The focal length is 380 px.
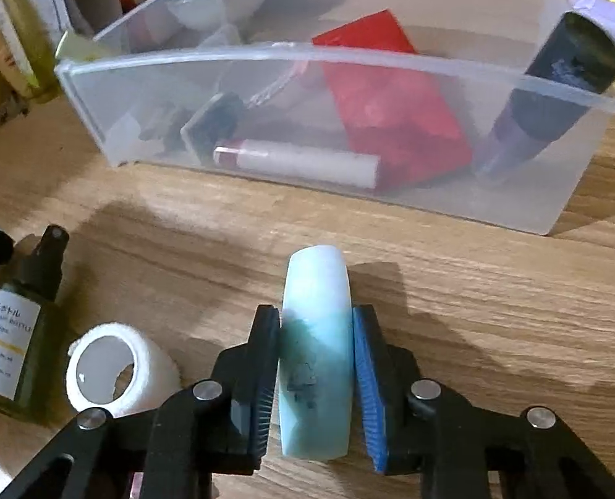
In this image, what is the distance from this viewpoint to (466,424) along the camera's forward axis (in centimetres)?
6.6

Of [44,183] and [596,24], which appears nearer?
[596,24]

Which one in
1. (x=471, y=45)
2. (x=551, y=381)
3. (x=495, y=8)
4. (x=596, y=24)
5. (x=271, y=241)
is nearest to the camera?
(x=596, y=24)

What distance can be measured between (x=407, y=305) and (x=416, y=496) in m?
0.070

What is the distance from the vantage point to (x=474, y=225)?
6.14 inches

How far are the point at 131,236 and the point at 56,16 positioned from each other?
0.256 m

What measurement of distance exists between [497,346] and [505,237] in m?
0.050

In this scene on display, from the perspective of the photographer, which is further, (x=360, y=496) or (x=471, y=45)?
(x=471, y=45)

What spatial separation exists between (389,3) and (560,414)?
10.23 inches

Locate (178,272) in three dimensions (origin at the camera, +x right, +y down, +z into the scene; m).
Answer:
(-0.058, 0.011, 0.165)

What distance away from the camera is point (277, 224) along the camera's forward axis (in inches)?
6.80

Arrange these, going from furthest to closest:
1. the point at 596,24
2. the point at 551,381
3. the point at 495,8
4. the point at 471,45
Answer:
the point at 471,45
the point at 495,8
the point at 551,381
the point at 596,24

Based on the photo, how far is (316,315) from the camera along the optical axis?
116 mm

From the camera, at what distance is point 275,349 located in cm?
10.5

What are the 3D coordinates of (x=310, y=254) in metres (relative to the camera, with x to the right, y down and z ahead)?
(0.001, 0.002, 0.132)

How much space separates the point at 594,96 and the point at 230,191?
6.55 inches

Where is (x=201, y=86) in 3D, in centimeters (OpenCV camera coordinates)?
(-4.4, -6.7, 14.4)

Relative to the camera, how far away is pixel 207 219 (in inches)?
7.15

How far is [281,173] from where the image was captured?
179 mm

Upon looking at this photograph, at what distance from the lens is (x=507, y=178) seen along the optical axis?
0.422ft

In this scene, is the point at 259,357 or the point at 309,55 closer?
the point at 259,357

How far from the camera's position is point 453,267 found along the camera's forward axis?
5.73 inches

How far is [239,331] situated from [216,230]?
54 millimetres
